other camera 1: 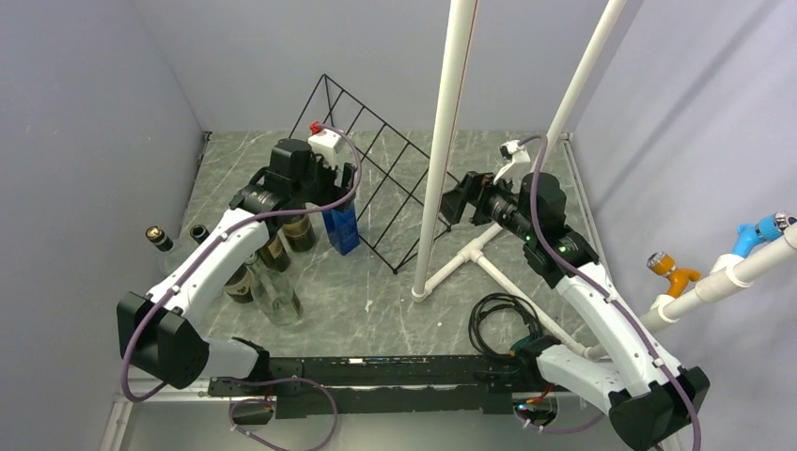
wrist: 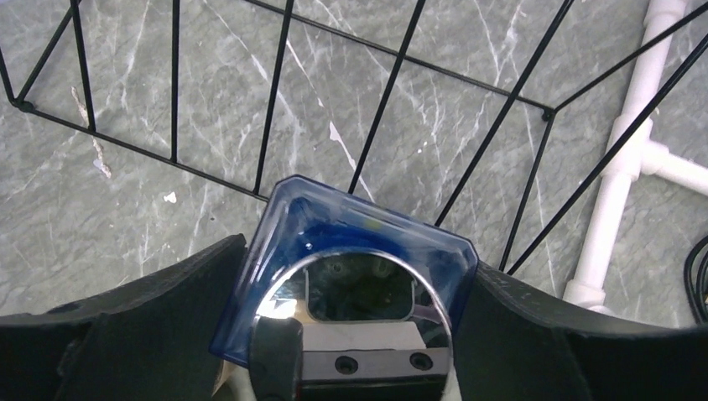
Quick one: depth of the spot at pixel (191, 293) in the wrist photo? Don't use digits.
Four inches.
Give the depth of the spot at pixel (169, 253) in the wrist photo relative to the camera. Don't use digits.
Fourteen inches.
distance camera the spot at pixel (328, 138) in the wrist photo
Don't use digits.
Fifteen inches.
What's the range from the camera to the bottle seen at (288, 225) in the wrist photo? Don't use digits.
Five inches.
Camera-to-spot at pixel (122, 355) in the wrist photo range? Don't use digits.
Three inches.
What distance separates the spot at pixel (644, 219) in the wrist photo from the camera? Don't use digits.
Fifteen inches.
